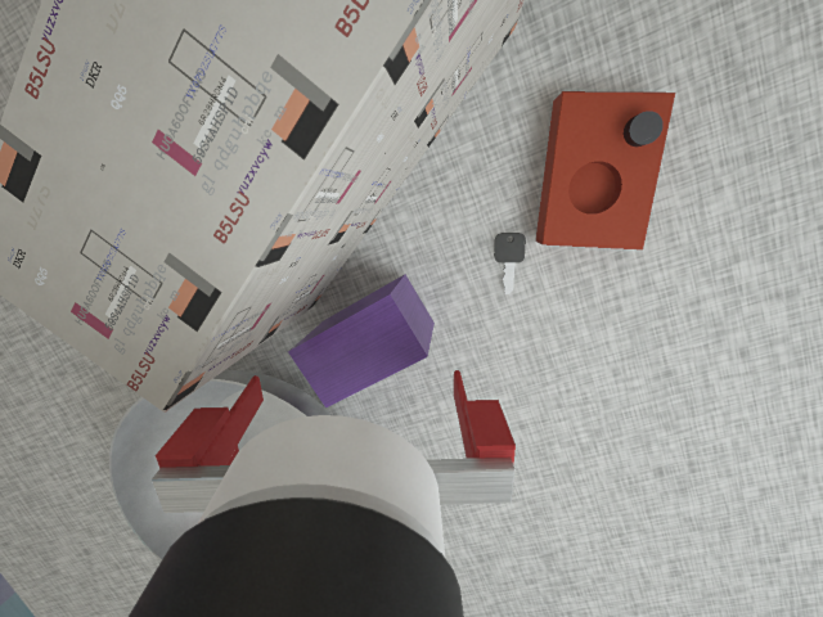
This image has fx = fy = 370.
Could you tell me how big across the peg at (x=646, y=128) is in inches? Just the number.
0.6

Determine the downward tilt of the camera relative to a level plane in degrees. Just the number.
73

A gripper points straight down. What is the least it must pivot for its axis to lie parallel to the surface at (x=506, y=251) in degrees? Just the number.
90

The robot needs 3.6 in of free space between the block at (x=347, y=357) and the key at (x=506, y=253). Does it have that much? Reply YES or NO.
NO

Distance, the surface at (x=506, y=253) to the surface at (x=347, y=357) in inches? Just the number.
4.5

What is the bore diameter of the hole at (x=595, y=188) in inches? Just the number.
1.1

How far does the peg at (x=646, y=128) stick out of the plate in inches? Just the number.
0.3

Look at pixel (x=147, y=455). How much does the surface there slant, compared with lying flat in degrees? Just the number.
64

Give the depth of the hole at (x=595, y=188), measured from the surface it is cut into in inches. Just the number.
0.4

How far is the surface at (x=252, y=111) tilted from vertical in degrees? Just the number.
90

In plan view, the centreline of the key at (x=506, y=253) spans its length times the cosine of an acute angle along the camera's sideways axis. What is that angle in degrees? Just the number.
89

